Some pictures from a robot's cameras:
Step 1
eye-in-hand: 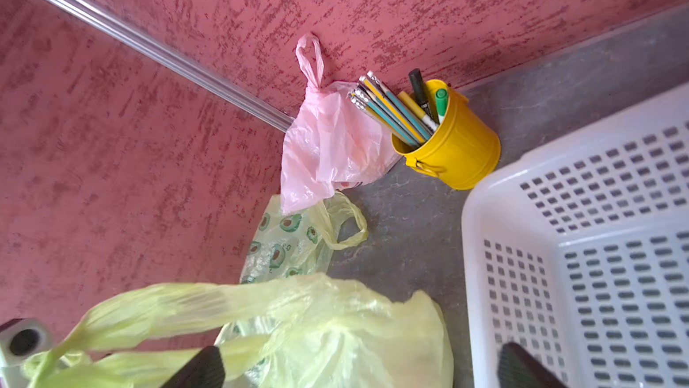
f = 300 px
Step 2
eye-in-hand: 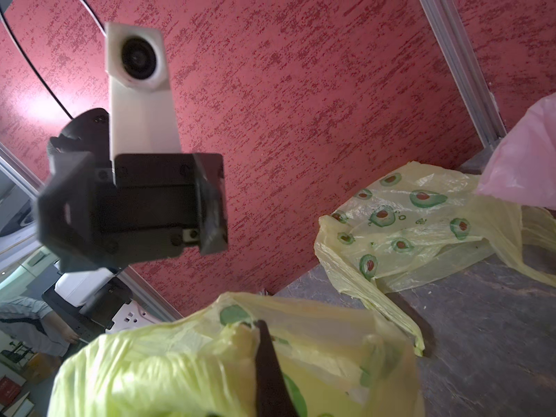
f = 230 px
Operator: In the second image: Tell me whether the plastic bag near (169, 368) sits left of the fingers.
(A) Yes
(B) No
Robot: (A) Yes
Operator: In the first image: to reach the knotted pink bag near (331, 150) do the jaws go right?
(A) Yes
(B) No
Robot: (B) No
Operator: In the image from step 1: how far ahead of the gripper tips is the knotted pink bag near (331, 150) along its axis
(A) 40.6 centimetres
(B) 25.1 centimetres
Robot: (A) 40.6 centimetres
